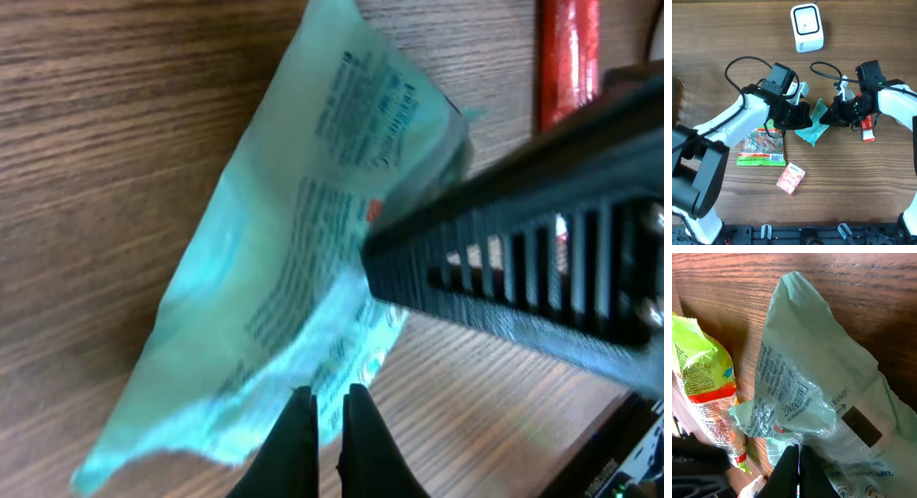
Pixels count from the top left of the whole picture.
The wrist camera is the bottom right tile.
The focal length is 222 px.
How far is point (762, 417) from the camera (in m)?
0.098
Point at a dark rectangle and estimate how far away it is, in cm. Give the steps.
Position in the image: (862, 426)
Opposite edges: (847, 412), (876, 441)
Size in pixels = √((876 - 847)² + (441 - 412)²) = 41 px
Real size ≈ 1.2 cm
Depth = focal length × real size / size in pixels = 222 × 1.2 / 41 = 6.5 cm
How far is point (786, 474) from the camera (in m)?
0.067
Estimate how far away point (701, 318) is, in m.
0.211
